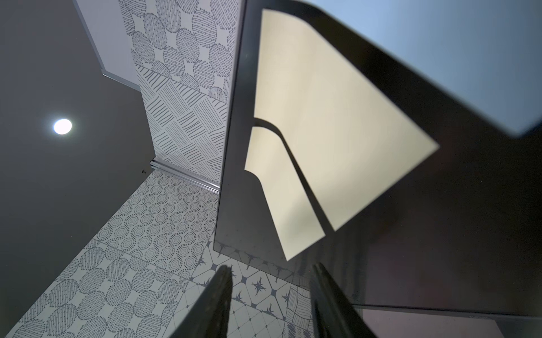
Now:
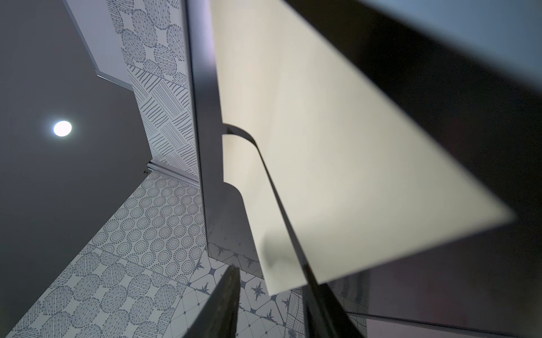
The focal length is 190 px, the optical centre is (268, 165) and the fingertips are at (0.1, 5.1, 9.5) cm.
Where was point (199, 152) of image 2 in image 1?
[228, 141]
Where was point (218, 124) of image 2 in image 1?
[249, 118]
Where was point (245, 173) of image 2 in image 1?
[266, 162]
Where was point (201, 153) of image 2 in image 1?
[229, 142]
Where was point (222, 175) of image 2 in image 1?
[244, 163]
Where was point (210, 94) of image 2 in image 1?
[247, 93]
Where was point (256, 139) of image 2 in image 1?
[282, 130]
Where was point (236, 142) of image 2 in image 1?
[262, 134]
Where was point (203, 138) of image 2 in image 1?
[234, 128]
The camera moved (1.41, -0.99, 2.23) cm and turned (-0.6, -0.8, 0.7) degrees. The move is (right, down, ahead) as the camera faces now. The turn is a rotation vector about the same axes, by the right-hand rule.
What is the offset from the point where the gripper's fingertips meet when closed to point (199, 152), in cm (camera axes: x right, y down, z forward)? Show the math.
In image 1: (228, 141)
Lens distortion: small
Without the rotation = (228, 141) rotated by (0.6, 0.8, -0.7) degrees = (230, 140)
Parallax in x = 230 - 199 = 31 px
Pixels from centre = 230 - 268 = -38 px
Depth = (focal length * move right - pixels from centre * move ahead) / parallax = (190 * 1.41 - (-38) * 2.23) / 31 = (267.9 - (-84.74)) / 31 = 352.64 / 31 = 11.4 cm
Right of the camera = (x - centre x) * depth / focal length = (199 - 268) * 11.4 / 190 = -4.1 cm
Down from the camera = (y - centre y) * depth / focal length = (152 - 165) * 11.4 / 190 = -0.8 cm
From the fingertips = (right, down, depth) - fingertips = (-4.1, -0.8, 11.4) - (0.1, 5.1, 9.5) = (-4.2, -5.9, 1.9) cm
Between the fingers? no
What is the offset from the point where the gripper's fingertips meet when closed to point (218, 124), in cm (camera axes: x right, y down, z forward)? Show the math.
In image 1: (249, 118)
Lens distortion: small
Without the rotation = (249, 118) rotated by (0.6, 0.8, -0.7) degrees = (251, 116)
Parallax in x = 251 - 218 = 33 px
Pixels from centre = 251 - 268 = -17 px
Depth = (focal length * move right - pixels from centre * move ahead) / parallax = (190 * 1.41 - (-17) * 2.23) / 33 = (267.9 - (-37.91)) / 33 = 305.81 / 33 = 9.3 cm
Right of the camera = (x - centre x) * depth / focal length = (218 - 268) * 9.3 / 190 = -2.4 cm
Down from the camera = (y - centre y) * depth / focal length = (124 - 165) * 9.3 / 190 = -2.0 cm
From the fingertips = (right, down, depth) - fingertips = (-2.4, -2.0, 9.3) - (0.1, 5.1, 9.5) = (-2.5, -7.1, -0.2) cm
Between the fingers? no
